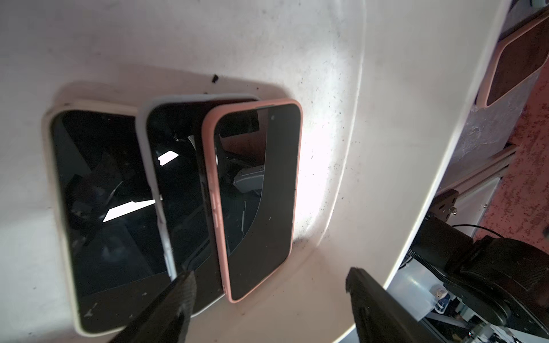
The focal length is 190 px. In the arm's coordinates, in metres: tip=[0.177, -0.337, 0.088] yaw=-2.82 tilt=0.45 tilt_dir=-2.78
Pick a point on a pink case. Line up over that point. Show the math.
Pink case: at (258, 193)
Going straight down, the gripper lands at: (243, 219)
Gap right in the picture ≈ 0.013 m
Gap up in the picture ≈ 0.014 m
Picture right, in the arm's axes = (cos(yaw), sin(yaw)) = (cos(-2.82), sin(-2.82)) = (-0.949, -0.316)
Picture up, in the arm's axes = (-sin(yaw), cos(yaw)) = (0.316, -0.949)
Move = gap right · picture right + gap up · picture up = 0.013 · (-0.949, -0.316) + 0.014 · (0.316, -0.949) = (-0.008, -0.017) m
New position = tip + move = (0.177, -0.337) + (-0.008, -0.017) = (0.169, -0.354) m
Length of the move = √((-0.008)² + (-0.017)²) = 0.019 m
Lined up already (within 0.02 m)? 0.019 < 0.02, so yes
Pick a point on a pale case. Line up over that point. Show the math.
Pale case: at (178, 183)
Going straight down, the gripper lands at: (243, 219)
Gap right in the picture ≈ -0.034 m
Gap up in the picture ≈ 0.036 m
Picture right, in the arm's axes = (cos(yaw), sin(yaw)) = (cos(-2.82), sin(-2.82)) = (-0.949, -0.316)
Picture up, in the arm's axes = (-sin(yaw), cos(yaw)) = (0.316, -0.949)
Move = gap right · picture right + gap up · picture up = -0.034 · (-0.949, -0.316) + 0.036 · (0.316, -0.949) = (0.044, -0.023) m
New position = tip + move = (0.177, -0.337) + (0.044, -0.023) = (0.221, -0.360) m
Length of the move = √(0.044² + (-0.023)²) = 0.050 m
Lined up already (within 0.02 m)? 0.050 ≥ 0.02, so no
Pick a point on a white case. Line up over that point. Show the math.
White case: at (98, 207)
Going straight down, the gripper lands at: (243, 219)
Gap right in the picture ≈ -0.076 m
Gap up in the picture ≈ 0.024 m
Picture right, in the arm's axes = (cos(yaw), sin(yaw)) = (cos(-2.82), sin(-2.82)) = (-0.949, -0.316)
Picture up, in the arm's axes = (-sin(yaw), cos(yaw)) = (0.316, -0.949)
Move = gap right · picture right + gap up · picture up = -0.076 · (-0.949, -0.316) + 0.024 · (0.316, -0.949) = (0.080, 0.001) m
New position = tip + move = (0.177, -0.337) + (0.080, 0.001) = (0.257, -0.336) m
Length of the move = √(0.080² + 0.001²) = 0.080 m
Lined up already (within 0.02 m)? 0.080 ≥ 0.02, so no
